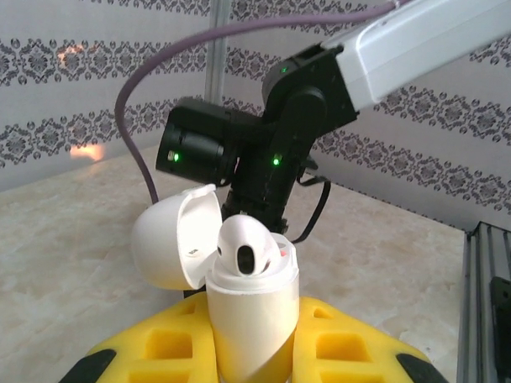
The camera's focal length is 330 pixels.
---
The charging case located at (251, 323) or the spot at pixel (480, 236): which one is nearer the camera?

The charging case located at (251, 323).

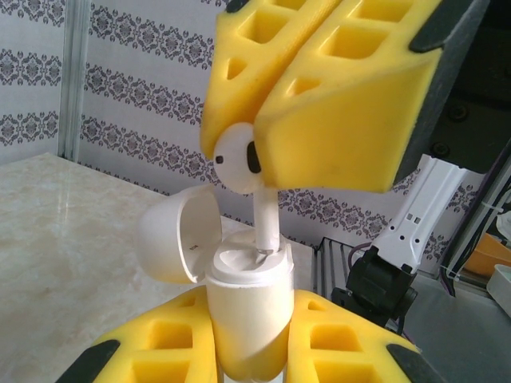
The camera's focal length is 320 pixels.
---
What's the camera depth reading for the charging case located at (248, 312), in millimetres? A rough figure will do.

67 mm.

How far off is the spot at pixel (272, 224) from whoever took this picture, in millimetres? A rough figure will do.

74 mm.

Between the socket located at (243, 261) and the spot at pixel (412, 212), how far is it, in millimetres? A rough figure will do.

405 mm.

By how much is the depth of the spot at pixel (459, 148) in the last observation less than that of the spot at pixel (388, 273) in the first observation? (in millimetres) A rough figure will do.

398 mm.

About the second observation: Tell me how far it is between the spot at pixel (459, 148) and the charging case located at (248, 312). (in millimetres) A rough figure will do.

96 mm.

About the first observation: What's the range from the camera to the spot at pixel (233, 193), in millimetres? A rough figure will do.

307 mm.

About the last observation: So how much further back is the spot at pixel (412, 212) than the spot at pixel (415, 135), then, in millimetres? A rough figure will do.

345 mm.

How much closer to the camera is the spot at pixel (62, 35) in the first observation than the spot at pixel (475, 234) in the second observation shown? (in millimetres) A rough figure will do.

116 mm.

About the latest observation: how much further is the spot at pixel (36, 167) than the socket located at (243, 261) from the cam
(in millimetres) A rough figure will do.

635 mm.

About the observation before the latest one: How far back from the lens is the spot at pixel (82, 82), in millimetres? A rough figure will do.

629 mm.

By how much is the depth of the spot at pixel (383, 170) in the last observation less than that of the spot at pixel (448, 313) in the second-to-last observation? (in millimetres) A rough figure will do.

380 mm.

